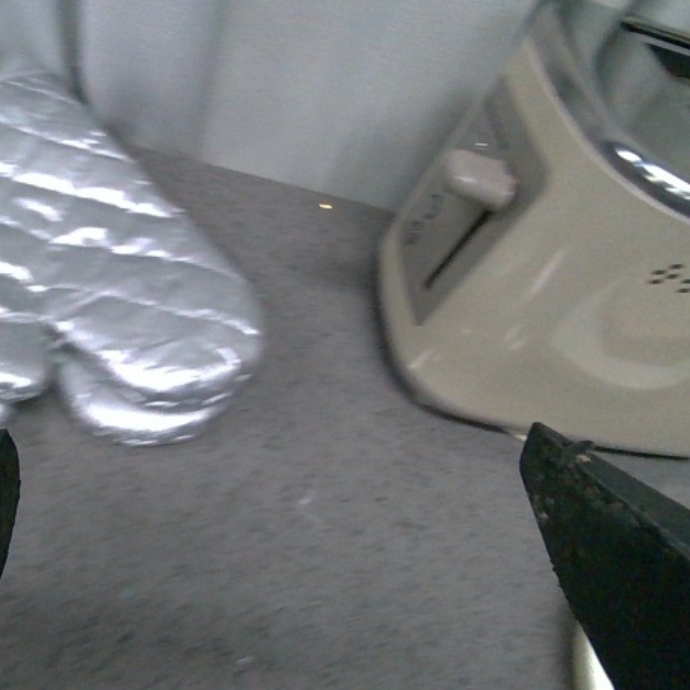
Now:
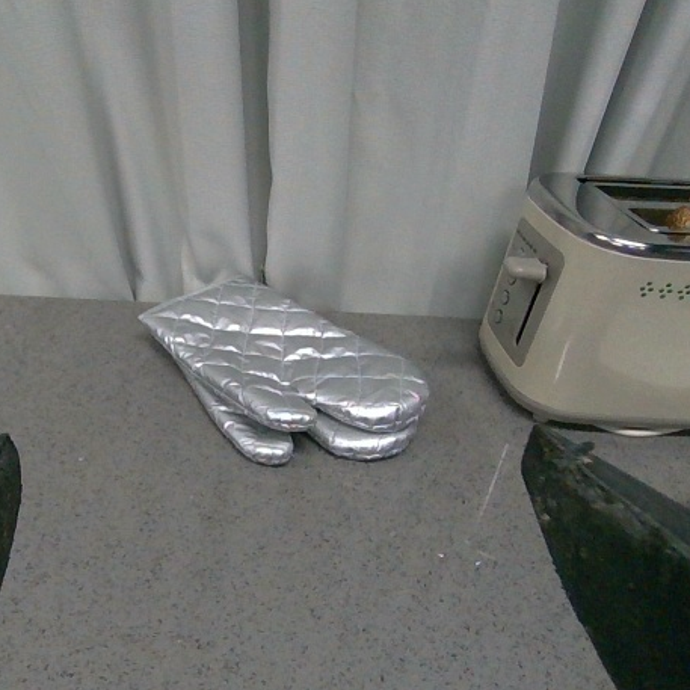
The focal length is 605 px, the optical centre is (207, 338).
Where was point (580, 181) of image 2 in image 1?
[623, 28]
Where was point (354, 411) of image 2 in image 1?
[123, 372]
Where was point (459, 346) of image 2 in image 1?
[350, 253]
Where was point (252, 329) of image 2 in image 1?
[21, 175]
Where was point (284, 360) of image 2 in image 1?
[52, 241]
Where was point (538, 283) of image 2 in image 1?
[487, 209]
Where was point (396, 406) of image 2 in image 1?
[193, 377]
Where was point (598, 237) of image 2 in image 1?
[621, 155]
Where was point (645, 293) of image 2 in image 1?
[661, 280]
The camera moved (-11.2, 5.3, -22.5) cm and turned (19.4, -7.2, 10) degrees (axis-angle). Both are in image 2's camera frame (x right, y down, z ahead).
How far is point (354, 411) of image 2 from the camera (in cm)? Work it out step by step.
In image 1: (123, 372)
Lens distortion: small
Corrected for the turn = (123, 372) rotated by (-19.4, 7.2, -10) degrees = (223, 597)
Parallax in y = 597 - 411 = 186 px
Pixels from centre = 597 - 338 = 259 px
Depth = (focal length * move down - pixels from centre * move ahead) / parallax = (605 * 5.3 - 259 * (-22.5)) / 186 = (3206.5 - (-5827.5)) / 186 = 9034 / 186 = 48.6 cm
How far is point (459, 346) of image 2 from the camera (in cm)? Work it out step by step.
In image 1: (350, 253)
Lens distortion: small
Corrected for the turn = (350, 253) rotated by (-19.4, 7.2, -10) degrees = (434, 428)
Parallax in y = 428 - 346 = 82 px
Pixels from centre = 428 - 338 = 90 px
Depth = (focal length * move down - pixels from centre * move ahead) / parallax = (605 * 5.3 - 90 * (-22.5)) / 82 = (3206.5 - (-2025)) / 82 = 5231.5 / 82 = 63.8 cm
